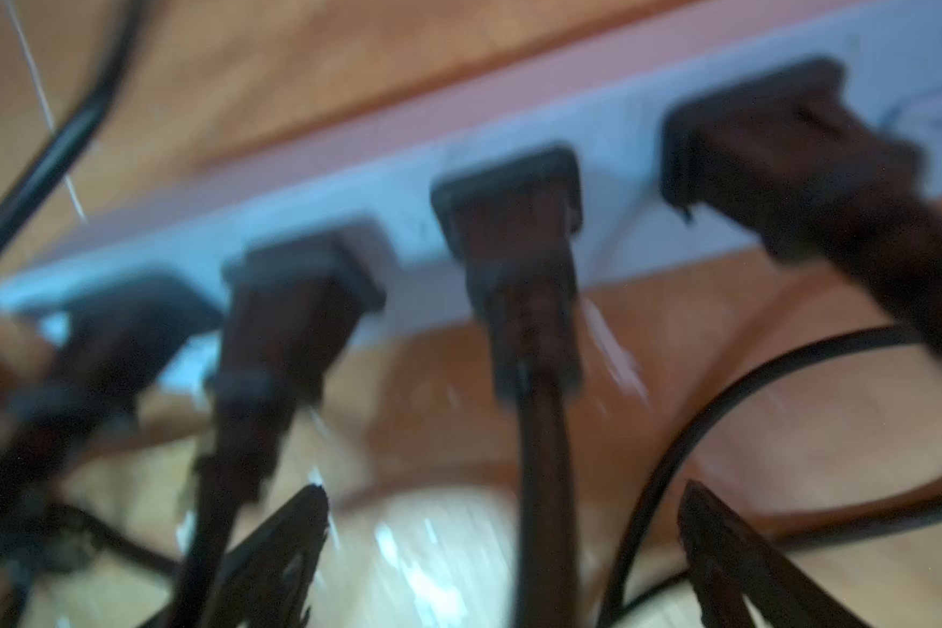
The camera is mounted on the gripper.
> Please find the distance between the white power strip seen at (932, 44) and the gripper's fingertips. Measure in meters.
Looks like 0.126 meters.
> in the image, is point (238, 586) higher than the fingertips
No.
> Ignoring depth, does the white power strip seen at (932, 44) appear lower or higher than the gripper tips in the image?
The white power strip seen at (932, 44) is higher in the image.
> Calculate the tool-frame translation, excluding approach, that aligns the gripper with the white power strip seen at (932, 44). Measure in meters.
Move 0.079 meters right and 0.097 meters up.
